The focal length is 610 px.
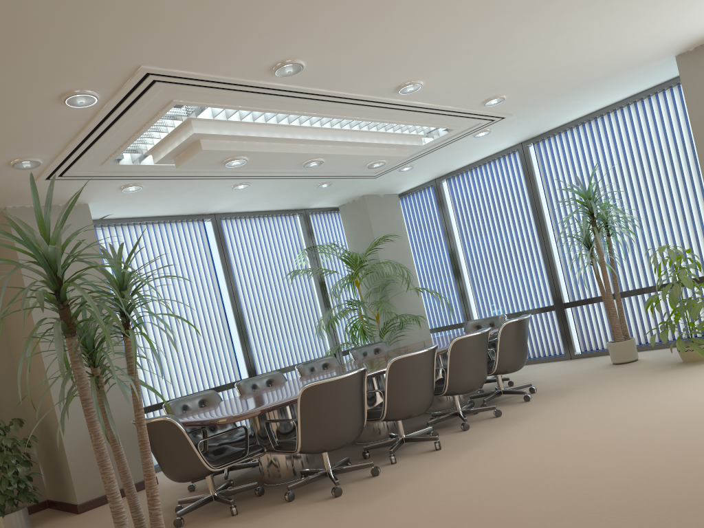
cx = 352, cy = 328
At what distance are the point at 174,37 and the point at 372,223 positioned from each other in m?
5.98

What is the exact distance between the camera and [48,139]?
451 centimetres

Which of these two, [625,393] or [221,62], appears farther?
[625,393]

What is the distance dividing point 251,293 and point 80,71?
503 centimetres

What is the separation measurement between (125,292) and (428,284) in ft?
25.9

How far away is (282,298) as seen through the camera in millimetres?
8938

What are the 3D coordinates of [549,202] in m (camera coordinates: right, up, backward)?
(2.68, 1.71, -8.22)

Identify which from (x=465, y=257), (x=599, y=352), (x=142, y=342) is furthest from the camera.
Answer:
(x=465, y=257)

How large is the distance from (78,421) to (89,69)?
3586 mm

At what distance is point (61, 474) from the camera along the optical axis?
605 centimetres

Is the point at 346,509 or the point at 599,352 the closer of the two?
the point at 346,509

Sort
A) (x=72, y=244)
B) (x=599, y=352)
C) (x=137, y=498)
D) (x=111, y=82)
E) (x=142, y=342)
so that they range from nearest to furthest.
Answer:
(x=137, y=498)
(x=111, y=82)
(x=72, y=244)
(x=142, y=342)
(x=599, y=352)

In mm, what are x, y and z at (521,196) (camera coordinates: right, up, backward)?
(2377, 1855, -8504)

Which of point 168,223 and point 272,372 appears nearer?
point 272,372

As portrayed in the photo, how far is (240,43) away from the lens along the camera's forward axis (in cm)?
375

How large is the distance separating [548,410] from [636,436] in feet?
4.63

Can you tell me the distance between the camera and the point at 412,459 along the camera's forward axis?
4936 mm

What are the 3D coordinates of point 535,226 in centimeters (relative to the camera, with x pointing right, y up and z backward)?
(254, 142, -842)

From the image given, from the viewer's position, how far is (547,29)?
15.3 feet

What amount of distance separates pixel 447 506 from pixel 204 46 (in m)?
3.14

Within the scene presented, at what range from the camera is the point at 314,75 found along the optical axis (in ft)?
14.7

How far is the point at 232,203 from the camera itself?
7.87 m

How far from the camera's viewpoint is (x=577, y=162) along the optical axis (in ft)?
26.0
